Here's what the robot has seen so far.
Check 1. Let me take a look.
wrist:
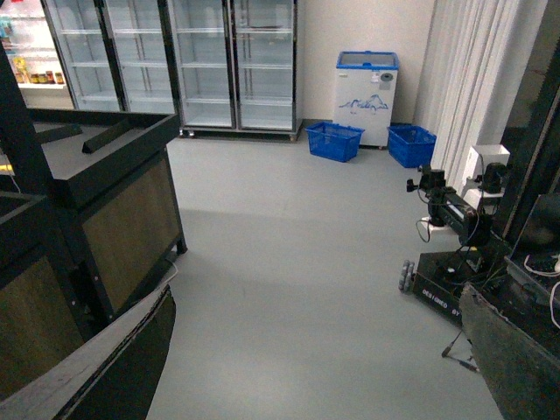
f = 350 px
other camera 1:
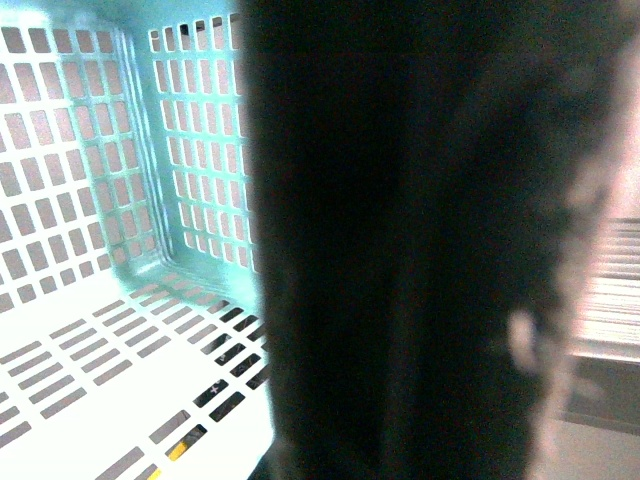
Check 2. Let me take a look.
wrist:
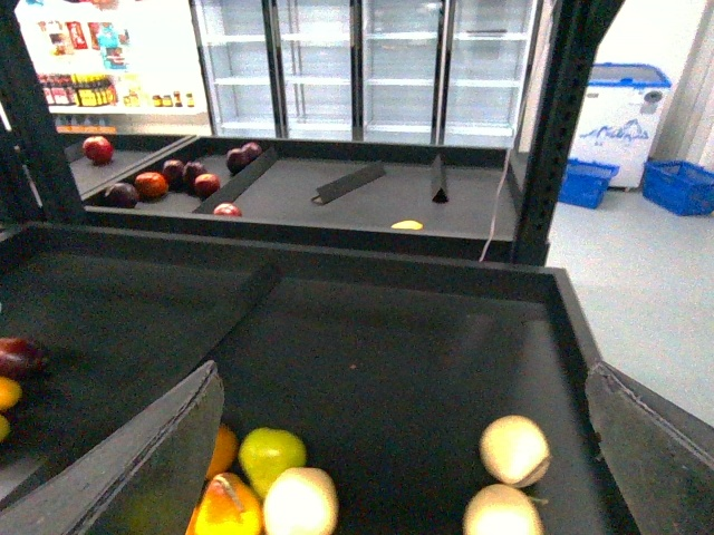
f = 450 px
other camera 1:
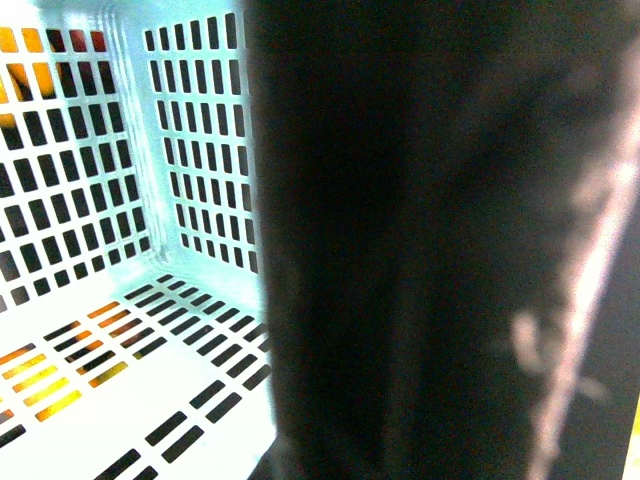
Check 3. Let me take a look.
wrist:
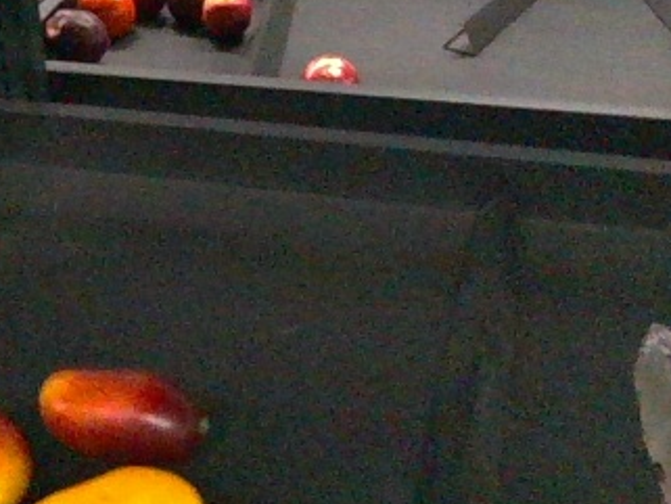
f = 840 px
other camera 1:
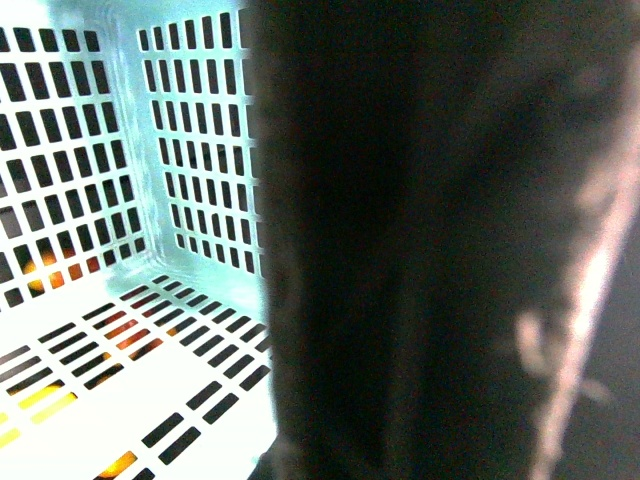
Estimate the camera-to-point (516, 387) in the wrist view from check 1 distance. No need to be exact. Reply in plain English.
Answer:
Close to 79 mm.
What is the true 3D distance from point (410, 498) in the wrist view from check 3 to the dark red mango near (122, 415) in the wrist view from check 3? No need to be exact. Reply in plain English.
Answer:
Roughly 200 mm.
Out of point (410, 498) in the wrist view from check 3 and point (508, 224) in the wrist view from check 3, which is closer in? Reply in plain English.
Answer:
The nearer one is point (410, 498) in the wrist view from check 3.
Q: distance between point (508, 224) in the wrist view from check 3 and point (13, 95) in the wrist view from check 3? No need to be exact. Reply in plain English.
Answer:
Best guess: 541 mm.
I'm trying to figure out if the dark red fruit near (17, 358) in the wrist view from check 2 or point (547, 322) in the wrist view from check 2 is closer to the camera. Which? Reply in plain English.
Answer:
Going with the dark red fruit near (17, 358) in the wrist view from check 2.
